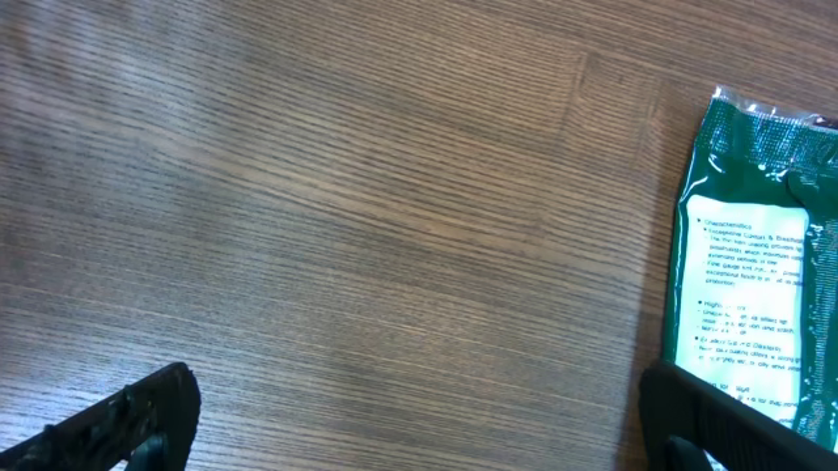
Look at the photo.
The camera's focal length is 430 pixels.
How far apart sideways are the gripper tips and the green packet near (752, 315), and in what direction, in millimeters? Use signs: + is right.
141
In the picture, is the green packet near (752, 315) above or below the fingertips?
above
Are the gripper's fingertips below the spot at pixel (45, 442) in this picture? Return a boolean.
false
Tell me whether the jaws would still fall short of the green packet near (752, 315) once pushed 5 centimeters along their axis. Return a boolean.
true
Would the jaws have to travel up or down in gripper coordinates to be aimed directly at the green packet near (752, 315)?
down
